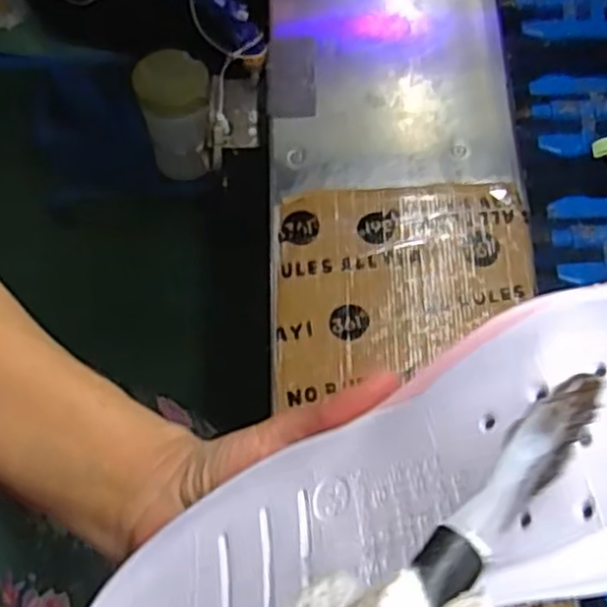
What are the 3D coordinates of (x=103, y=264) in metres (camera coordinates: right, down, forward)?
(-0.421, -0.087, 1.650)

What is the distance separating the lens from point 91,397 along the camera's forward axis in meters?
0.33

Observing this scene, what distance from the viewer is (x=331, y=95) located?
71.5 cm

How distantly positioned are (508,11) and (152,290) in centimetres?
111.4

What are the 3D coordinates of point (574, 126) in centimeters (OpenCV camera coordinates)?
(27.1, -17.8, 70.9)

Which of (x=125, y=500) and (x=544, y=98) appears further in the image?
(x=544, y=98)

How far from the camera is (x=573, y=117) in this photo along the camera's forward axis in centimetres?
70.8

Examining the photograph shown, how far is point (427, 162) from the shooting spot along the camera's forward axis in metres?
0.69

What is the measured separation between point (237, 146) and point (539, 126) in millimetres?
309

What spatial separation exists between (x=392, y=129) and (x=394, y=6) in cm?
14.4

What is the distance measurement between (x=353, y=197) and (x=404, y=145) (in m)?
0.07

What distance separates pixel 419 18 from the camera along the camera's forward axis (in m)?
0.73

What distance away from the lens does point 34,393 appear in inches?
12.86

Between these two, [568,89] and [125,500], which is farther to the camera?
[568,89]

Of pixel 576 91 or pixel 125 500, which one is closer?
pixel 125 500

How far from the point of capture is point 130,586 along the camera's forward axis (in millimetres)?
275

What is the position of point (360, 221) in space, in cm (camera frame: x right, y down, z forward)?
(5.3, -7.4, 66.4)

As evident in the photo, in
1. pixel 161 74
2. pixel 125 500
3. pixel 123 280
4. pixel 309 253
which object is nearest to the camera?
pixel 125 500

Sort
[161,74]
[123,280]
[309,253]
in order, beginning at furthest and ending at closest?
[123,280]
[161,74]
[309,253]

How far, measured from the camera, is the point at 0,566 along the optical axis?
0.35 metres

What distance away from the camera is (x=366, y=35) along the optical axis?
731 millimetres

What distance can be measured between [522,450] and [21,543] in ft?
0.89

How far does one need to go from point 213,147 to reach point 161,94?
0.07 m
